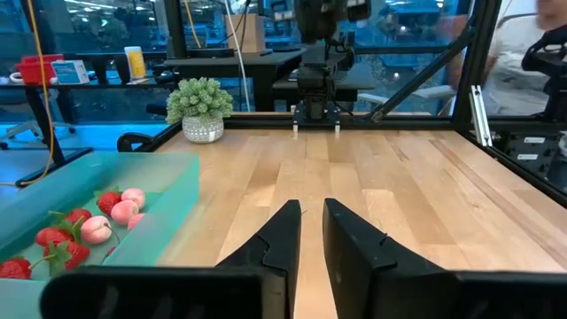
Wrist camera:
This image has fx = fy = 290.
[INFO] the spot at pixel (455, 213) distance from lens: 0.398 meters.
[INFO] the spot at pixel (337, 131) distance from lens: 0.720 meters.
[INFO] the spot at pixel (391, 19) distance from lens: 2.581 meters.
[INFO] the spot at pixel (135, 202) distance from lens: 0.398 meters.
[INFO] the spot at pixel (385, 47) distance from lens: 2.649 meters.
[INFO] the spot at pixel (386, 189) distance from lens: 0.465 meters.
